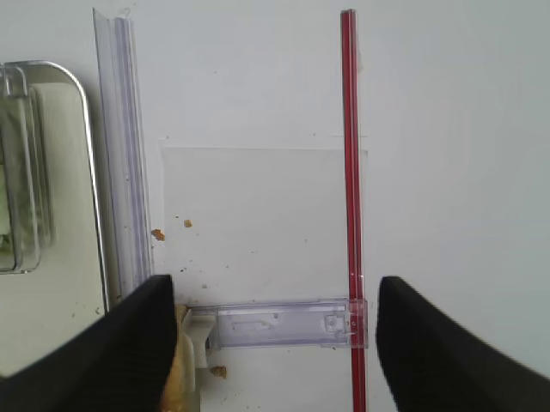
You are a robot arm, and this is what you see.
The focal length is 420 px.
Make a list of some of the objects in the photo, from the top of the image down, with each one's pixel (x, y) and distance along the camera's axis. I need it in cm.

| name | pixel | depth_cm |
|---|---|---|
| red strip | [348, 17] | 30.6 |
| transparent plastic sheet | [122, 124] | 31.6 |
| clear plastic container | [25, 219] | 29.0 |
| brown crumb | [157, 233] | 32.6 |
| transparent plastic sheet | [255, 243] | 32.5 |
| white plastic part | [195, 331] | 30.2 |
| brown crumb | [218, 371] | 33.7 |

